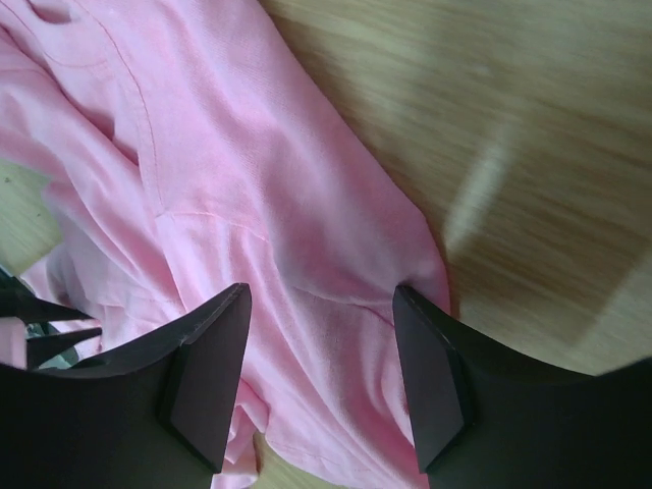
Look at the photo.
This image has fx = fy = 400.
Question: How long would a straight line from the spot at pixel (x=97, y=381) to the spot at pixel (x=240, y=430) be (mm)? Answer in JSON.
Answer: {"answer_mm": 264}

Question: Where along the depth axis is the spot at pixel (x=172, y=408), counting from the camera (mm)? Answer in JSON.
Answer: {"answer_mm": 74}

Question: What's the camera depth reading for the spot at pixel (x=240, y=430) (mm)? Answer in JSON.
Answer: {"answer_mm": 285}

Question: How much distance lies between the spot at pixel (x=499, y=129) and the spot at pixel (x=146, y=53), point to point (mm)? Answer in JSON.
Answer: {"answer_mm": 144}

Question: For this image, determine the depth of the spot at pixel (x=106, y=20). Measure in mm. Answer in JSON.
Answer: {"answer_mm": 169}

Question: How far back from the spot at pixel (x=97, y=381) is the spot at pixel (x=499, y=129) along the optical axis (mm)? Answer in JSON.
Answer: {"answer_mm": 55}

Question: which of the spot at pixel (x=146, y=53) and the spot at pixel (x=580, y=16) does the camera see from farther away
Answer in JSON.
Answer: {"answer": "spot at pixel (x=146, y=53)"}

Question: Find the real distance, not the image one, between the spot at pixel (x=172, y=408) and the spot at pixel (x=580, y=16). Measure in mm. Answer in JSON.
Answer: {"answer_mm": 117}

